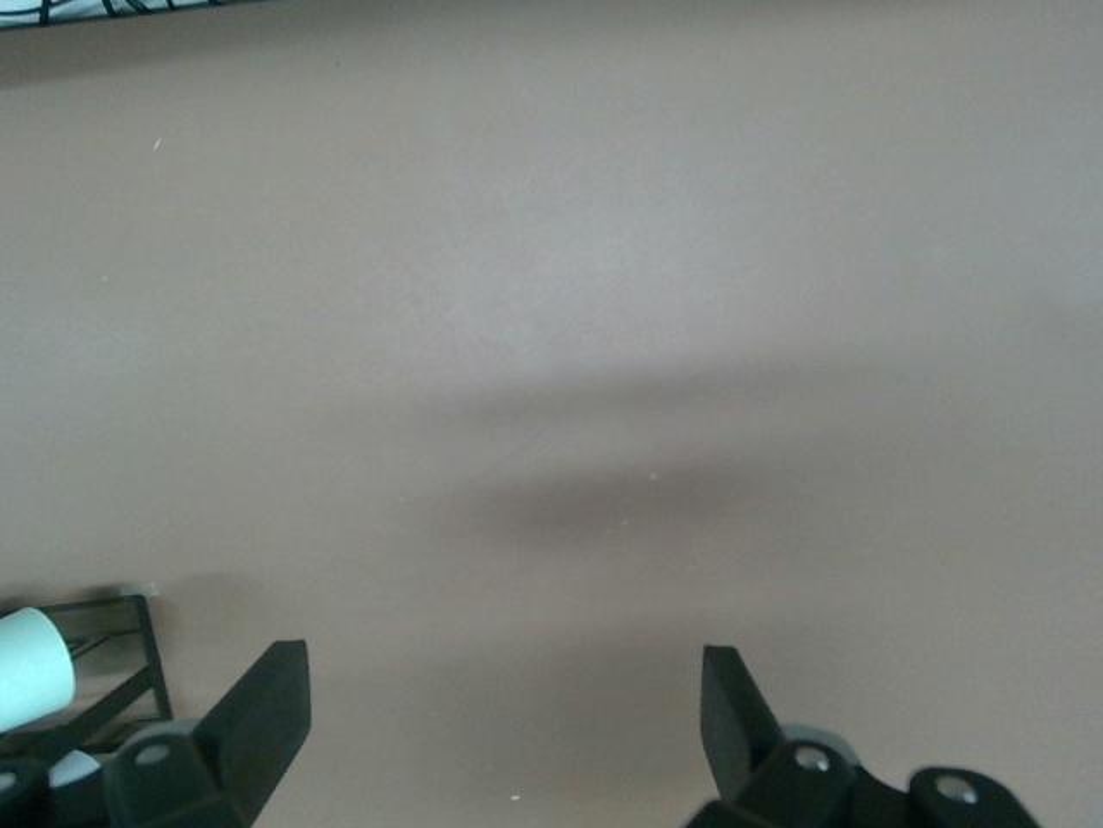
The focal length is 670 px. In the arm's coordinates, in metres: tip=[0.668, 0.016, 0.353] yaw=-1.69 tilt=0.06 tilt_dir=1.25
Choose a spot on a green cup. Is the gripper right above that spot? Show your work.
Green cup: at (30, 666)
Where the gripper would land: (563, 445)
Error right in the image: about -0.352 m
Error up in the image: about -0.130 m
Image right, in the arm's axes = (cos(yaw), sin(yaw)) = (cos(-1.69), sin(-1.69)) = (-0.119, -0.993)
Image up, in the arm's axes = (-sin(yaw), cos(yaw)) = (0.993, -0.119)
Move = error right * image right + error up * image up = -0.352 * (-0.119, -0.993) + (-0.130) * (0.993, -0.119) = (-0.087, 0.365) m
New position = tip + move = (0.668, 0.016) + (-0.087, 0.365) = (0.581, 0.381) m
Length of the move = sqrt((-0.087)^2 + 0.365^2) = 0.375 m
Lined up (within 0.02 m)? 0.375 >= 0.02, so no
